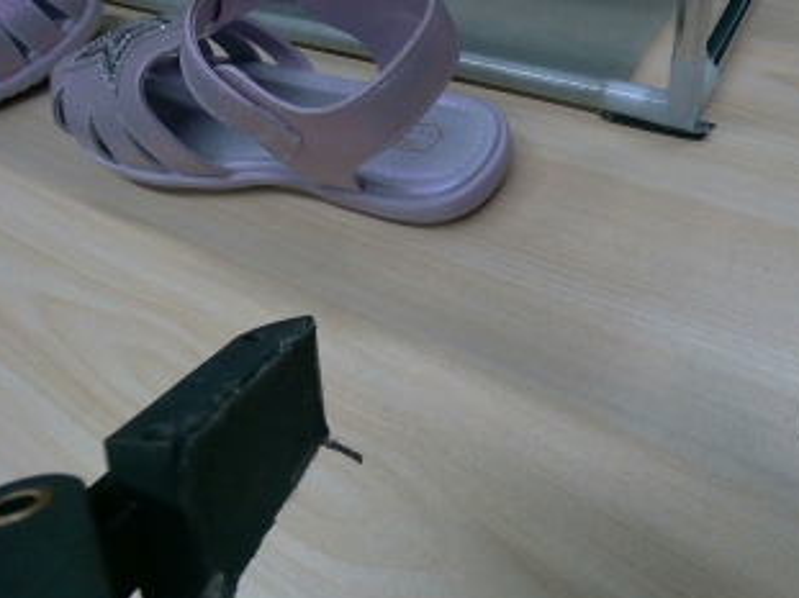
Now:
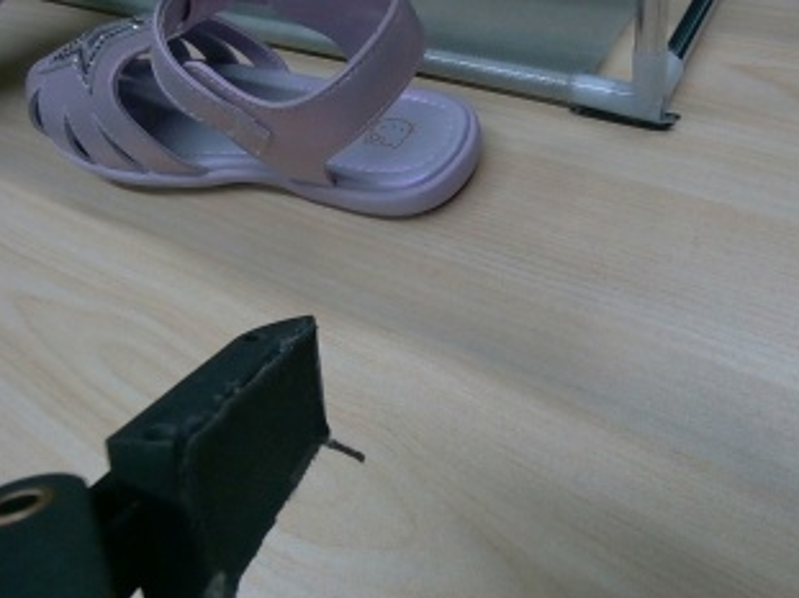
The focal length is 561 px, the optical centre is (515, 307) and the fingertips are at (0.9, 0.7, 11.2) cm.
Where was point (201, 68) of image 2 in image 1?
[232, 71]
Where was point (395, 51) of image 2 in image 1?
[431, 58]
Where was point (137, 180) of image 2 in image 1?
[160, 181]
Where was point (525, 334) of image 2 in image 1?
[558, 350]
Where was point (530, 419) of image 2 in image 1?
[564, 438]
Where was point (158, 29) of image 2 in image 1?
[189, 30]
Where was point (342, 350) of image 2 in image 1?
[370, 360]
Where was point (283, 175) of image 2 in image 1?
[310, 180]
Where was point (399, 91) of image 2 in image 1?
[433, 98]
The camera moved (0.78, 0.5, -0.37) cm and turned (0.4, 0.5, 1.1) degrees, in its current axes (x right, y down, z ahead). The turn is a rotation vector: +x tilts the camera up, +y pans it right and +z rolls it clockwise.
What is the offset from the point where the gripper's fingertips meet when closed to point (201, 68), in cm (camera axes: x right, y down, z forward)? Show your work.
Same point in image 1: (232, 71)
Lens distortion: small
Corrected for the turn = (232, 71) rotated by (-0.4, -0.5, -1.1) degrees = (222, 80)
Parallax in x = 222 - 201 = 21 px
Pixels from centre = 222 - 515 = -293 px
Depth = (focal length * move right - pixels from centre * move ahead) / parallax = (561 * 0.78 - (-293) * (-0.37)) / 21 = (437.58 - 108.41) / 21 = 329.17 / 21 = 15.7 cm
Right of the camera: about -8.9 cm
Down from the camera: about -6.8 cm
From the fingertips = (right, down, depth) - fingertips = (-8.9, -6.8, 15.7) - (0.9, 0.7, 11.2) = (-9.8, -7.5, 4.5) cm
Would the fingertips close on that exact spot? no
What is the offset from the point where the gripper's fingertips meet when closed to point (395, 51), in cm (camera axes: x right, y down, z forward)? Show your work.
Same point in image 1: (431, 58)
Lens distortion: small
Corrected for the turn = (431, 58) rotated by (-0.4, -0.5, -1.1) degrees = (422, 64)
Parallax in x = 422 - 395 = 27 px
Pixels from centre = 422 - 515 = -93 px
Depth = (focal length * move right - pixels from centre * move ahead) / parallax = (561 * 0.78 - (-93) * (-0.37)) / 27 = (437.58 - 34.41) / 27 = 403.17 / 27 = 14.9 cm
Right of the camera = (x - centre x) * depth / focal length = (395 - 515) * 14.9 / 561 = -3.2 cm
Down from the camera = (y - centre y) * depth / focal length = (51 - 307) * 14.9 / 561 = -6.8 cm
From the fingertips = (right, down, depth) - fingertips = (-3.2, -6.8, 14.9) - (0.9, 0.7, 11.2) = (-4.1, -7.5, 3.7) cm
Would the fingertips close on that exact spot? no
